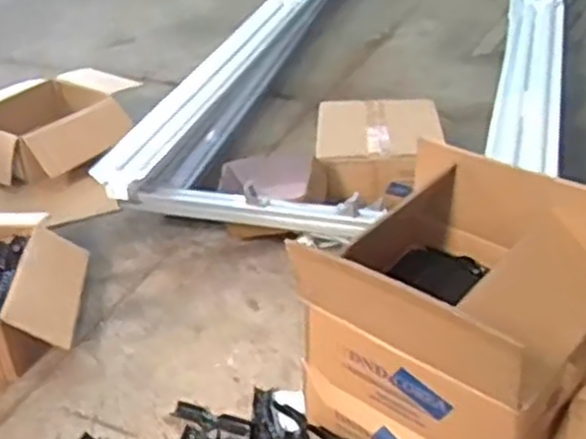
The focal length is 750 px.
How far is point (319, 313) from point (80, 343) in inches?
21.72

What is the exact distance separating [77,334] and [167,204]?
336mm

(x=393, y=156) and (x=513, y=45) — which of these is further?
(x=513, y=45)

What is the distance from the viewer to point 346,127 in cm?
178.7

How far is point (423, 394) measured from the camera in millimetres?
974

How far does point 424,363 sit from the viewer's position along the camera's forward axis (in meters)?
0.937

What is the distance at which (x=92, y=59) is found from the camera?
7.707 ft

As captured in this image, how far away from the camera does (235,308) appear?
143.9 cm

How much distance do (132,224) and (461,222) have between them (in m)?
0.827

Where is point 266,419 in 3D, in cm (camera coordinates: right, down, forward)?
(-4.3, 31.5, 118.9)

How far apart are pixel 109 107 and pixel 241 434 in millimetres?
1089

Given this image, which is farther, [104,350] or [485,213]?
[104,350]

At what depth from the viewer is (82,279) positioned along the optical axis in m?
1.417

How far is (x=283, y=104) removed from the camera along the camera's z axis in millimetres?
2112

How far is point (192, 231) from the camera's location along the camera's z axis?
163.0cm

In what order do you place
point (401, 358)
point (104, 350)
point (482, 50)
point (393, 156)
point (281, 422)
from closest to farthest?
point (401, 358)
point (281, 422)
point (104, 350)
point (393, 156)
point (482, 50)

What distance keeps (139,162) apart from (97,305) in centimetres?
30.7

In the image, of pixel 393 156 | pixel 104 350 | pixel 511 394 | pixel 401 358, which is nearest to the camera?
pixel 511 394

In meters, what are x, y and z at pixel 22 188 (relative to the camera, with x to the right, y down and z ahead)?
(-0.677, -0.078, 1.819)

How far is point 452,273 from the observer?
1.182 meters

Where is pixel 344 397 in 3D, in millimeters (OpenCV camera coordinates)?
(70, 252, 1091)

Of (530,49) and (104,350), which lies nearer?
(104,350)

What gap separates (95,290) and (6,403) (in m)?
0.321
